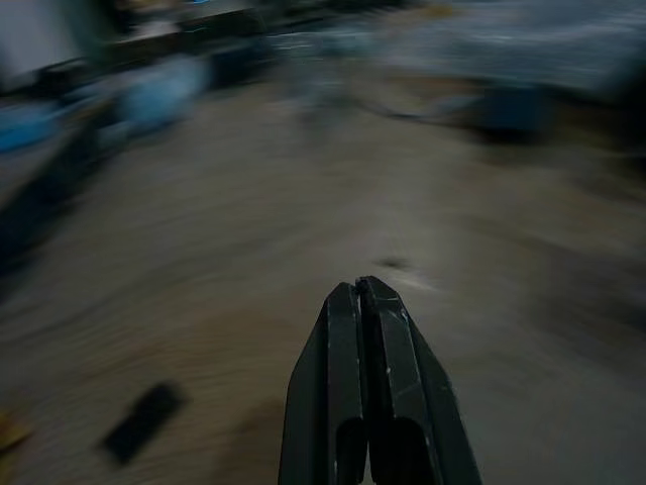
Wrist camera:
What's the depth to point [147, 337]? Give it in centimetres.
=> 17.5 cm
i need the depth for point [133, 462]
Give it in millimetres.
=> 135 mm
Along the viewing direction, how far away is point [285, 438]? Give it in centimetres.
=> 6.6 cm
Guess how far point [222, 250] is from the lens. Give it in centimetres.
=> 21.6 cm
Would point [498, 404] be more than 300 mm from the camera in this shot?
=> no
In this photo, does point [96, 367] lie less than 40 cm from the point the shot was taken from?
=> yes
